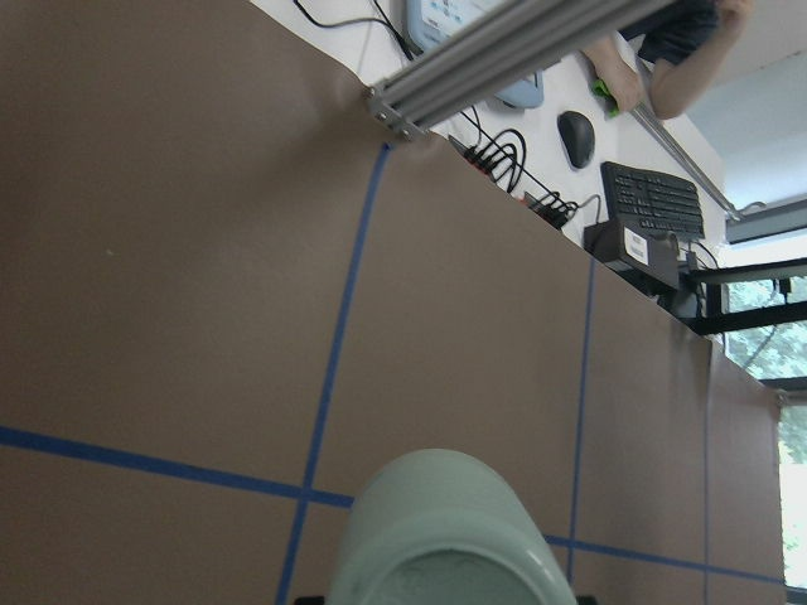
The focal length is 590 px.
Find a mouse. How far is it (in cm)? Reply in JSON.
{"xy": [575, 129], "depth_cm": 105.2}
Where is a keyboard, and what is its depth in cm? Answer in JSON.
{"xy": [657, 202], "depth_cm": 124.3}
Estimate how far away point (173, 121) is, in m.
0.450
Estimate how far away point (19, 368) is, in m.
0.357
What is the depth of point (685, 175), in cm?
144.4
